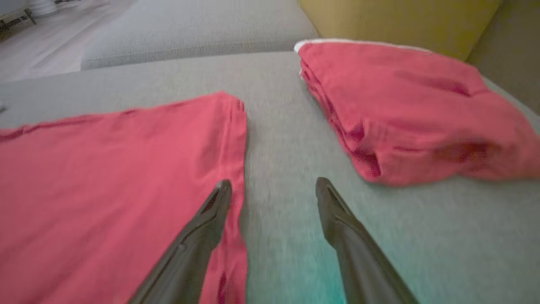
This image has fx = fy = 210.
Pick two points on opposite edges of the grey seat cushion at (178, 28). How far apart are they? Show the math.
Real size ≈ 48.0 cm
Edge pixels: (96, 36), (306, 16)
Size in the image = √((306 - 96)² + (36 - 16)²) = 211 px
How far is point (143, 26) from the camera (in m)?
0.441
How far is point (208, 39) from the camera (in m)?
0.416
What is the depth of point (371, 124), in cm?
13.5
